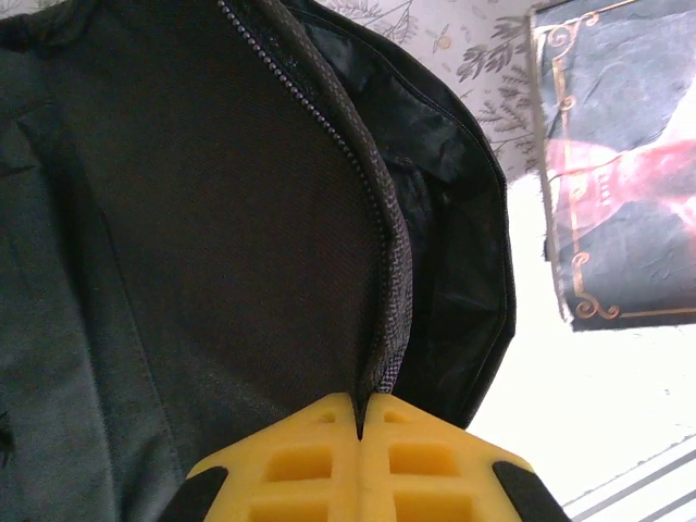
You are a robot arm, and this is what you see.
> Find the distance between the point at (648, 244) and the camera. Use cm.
19 cm.
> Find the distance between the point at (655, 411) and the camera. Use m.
0.34 m.
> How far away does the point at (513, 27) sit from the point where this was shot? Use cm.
32 cm.
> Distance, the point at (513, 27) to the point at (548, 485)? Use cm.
36 cm.
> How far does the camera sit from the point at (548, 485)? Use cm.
33 cm.
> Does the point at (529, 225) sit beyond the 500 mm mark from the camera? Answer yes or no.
No.
